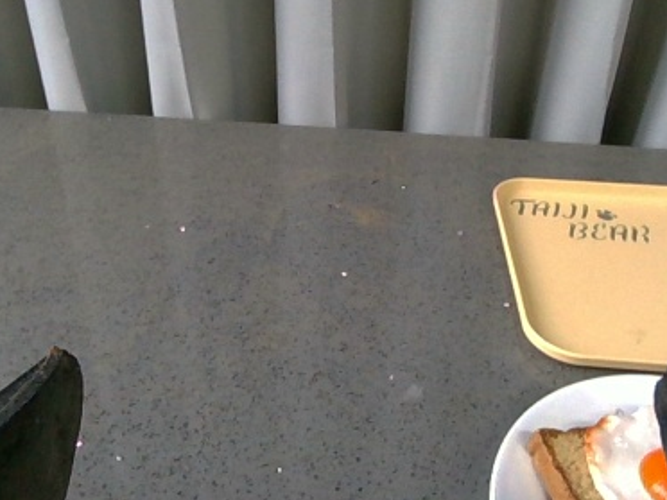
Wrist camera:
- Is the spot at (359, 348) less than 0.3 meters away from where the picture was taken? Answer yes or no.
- No
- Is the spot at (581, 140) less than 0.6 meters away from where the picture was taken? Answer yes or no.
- No
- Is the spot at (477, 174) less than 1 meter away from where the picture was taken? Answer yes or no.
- Yes
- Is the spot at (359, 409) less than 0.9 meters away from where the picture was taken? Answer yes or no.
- Yes
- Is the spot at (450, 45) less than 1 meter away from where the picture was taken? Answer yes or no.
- Yes
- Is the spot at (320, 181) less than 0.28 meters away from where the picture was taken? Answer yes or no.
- No
